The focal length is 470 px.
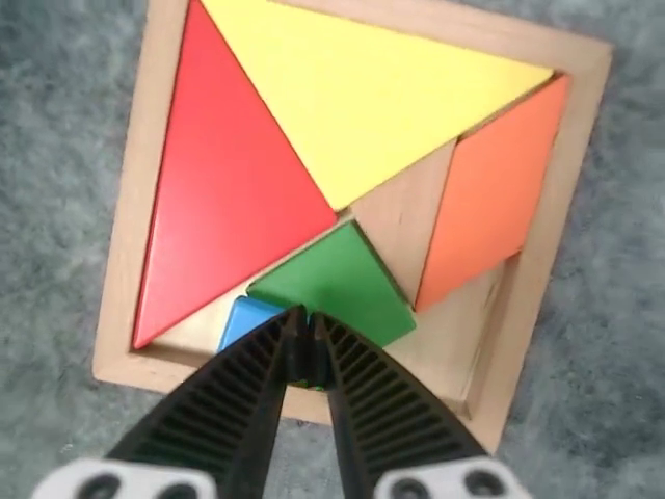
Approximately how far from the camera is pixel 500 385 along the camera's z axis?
137mm

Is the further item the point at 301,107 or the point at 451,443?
the point at 301,107

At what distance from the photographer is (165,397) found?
89 mm

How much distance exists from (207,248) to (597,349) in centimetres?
12.2

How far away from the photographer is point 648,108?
13.6 cm

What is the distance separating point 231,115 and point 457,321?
88 millimetres

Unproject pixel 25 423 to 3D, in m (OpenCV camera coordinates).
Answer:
(-0.098, 0.054, 0.145)

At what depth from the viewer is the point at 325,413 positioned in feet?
0.447

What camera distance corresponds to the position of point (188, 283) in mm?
129

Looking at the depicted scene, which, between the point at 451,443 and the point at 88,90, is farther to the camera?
the point at 88,90

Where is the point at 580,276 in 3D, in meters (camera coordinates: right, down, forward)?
(0.073, 0.008, 0.144)

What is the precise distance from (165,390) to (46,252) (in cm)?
5.3

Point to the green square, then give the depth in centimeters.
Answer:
(333, 282), 13.0 centimeters

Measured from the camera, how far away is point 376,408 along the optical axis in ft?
0.293

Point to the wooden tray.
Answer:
(128, 261)

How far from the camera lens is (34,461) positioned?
14.6cm

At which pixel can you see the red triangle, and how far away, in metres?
[223, 199], 0.126 metres

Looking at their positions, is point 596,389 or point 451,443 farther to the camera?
point 596,389

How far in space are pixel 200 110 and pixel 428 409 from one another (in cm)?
9.1

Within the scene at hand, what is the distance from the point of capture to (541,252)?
0.131 metres
